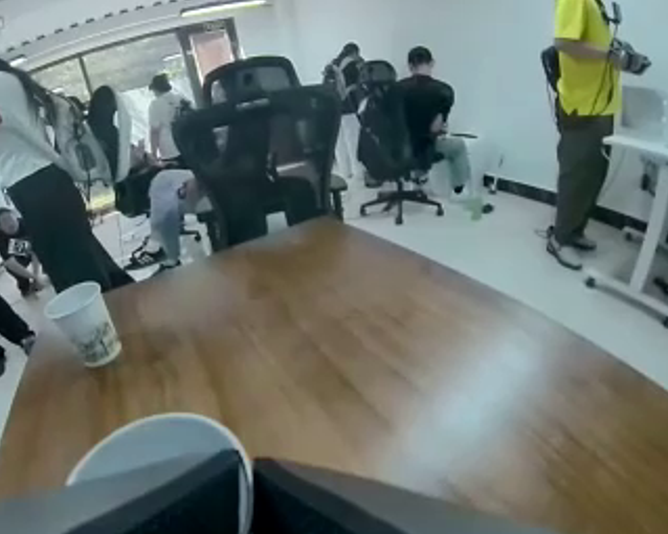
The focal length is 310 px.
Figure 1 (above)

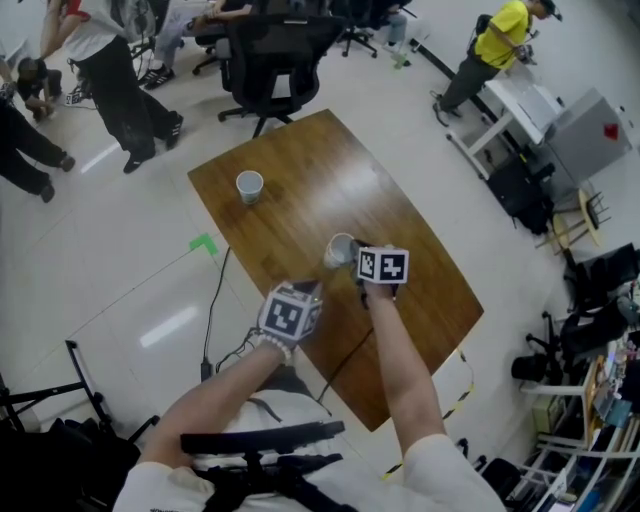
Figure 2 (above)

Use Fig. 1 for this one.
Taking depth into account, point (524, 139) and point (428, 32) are 141 centimetres apart.
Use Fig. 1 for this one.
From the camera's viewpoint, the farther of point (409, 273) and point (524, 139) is point (524, 139).
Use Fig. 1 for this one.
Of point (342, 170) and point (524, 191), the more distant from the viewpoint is point (342, 170).
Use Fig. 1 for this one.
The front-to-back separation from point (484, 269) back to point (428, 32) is 102 centimetres.
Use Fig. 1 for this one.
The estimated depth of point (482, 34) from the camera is 249 centimetres.
